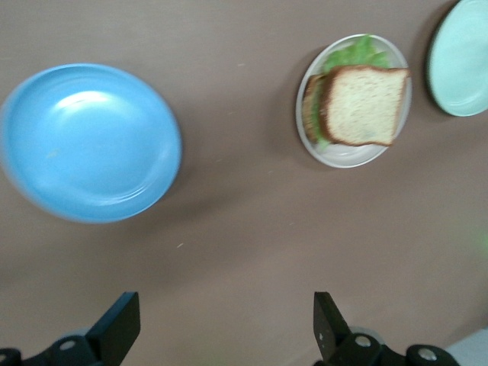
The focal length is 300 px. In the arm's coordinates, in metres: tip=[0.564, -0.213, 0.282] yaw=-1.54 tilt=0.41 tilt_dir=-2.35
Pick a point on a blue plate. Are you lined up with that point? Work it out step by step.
Blue plate: pixel (90, 146)
Going straight down, the gripper lands at: (180, 160)
Error right in the picture: about -0.113 m
Error up in the picture: about 0.026 m
Picture right, in the arm's axes = (cos(yaw), sin(yaw)) = (cos(-1.54), sin(-1.54)) = (0.031, -1.000)
Picture up, in the arm's axes = (-sin(yaw), cos(yaw)) = (1.000, 0.031)
Move = error right * picture right + error up * picture up = -0.113 * (0.031, -1.000) + 0.026 * (1.000, 0.031) = (0.022, 0.114) m
Target = tip + move = (0.564, -0.213) + (0.022, 0.114) = (0.586, -0.099) m
Length of the move = sqrt(0.022^2 + 0.114^2) = 0.116 m
Lined up (within 0.02 m)? 0.116 >= 0.02, so no
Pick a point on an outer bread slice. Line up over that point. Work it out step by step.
Outer bread slice: pixel (313, 95)
Going straight down, the gripper lands at: (180, 160)
Error right in the picture: about 0.197 m
Error up in the picture: about 0.078 m
Picture right, in the arm's axes = (cos(yaw), sin(yaw)) = (cos(-1.54), sin(-1.54)) = (0.031, -1.000)
Picture up, in the arm's axes = (-sin(yaw), cos(yaw)) = (1.000, 0.031)
Move = error right * picture right + error up * picture up = 0.197 * (0.031, -1.000) + 0.078 * (1.000, 0.031) = (0.084, -0.195) m
Target = tip + move = (0.564, -0.213) + (0.084, -0.195) = (0.648, -0.408) m
Length of the move = sqrt(0.084^2 + (-0.195)^2) = 0.212 m
Lined up before moving (within 0.02 m)? 0.212 >= 0.02, so no
